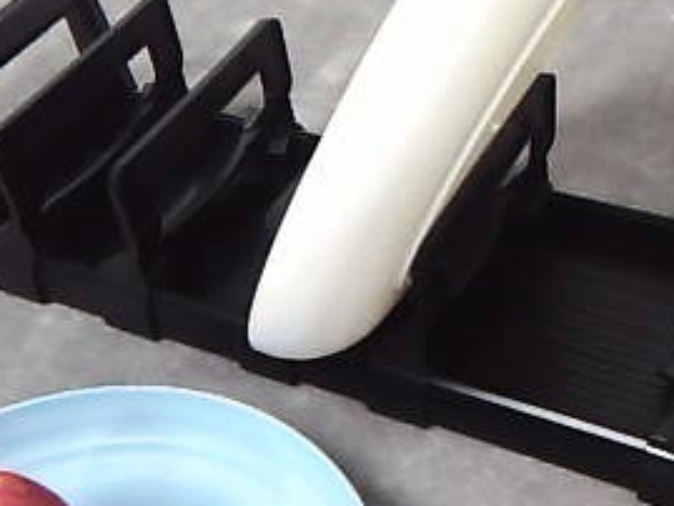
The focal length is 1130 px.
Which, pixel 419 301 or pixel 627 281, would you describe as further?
pixel 627 281

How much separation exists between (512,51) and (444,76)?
0.088 ft

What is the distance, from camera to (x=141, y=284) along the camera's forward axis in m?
0.43

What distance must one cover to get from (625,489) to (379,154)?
155 millimetres

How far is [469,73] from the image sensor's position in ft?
0.90

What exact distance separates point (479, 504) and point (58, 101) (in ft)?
0.72

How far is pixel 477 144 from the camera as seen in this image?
0.30m

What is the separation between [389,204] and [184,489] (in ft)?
0.48

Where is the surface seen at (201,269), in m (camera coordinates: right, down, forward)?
(-0.053, 0.007, 0.453)

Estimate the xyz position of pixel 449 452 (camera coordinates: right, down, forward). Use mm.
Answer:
(38, 68, 378)

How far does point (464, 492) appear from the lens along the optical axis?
14.35 inches

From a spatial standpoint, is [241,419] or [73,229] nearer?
[241,419]

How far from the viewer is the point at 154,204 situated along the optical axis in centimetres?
42.5

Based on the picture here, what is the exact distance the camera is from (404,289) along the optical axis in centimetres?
34.2

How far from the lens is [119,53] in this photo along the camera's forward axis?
46.5 cm

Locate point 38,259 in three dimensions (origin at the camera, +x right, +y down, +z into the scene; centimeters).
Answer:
(-11.3, 0.3, 45.0)

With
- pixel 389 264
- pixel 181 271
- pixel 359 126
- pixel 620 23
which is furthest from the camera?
pixel 620 23

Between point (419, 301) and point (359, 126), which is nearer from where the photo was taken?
point (359, 126)

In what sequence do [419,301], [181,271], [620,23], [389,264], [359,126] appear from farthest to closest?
[620,23] → [181,271] → [419,301] → [389,264] → [359,126]

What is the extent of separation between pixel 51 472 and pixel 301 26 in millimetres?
283

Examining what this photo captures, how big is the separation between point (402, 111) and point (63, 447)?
7.52 inches

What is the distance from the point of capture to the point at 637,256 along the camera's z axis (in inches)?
16.54

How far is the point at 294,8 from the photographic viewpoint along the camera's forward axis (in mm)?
598
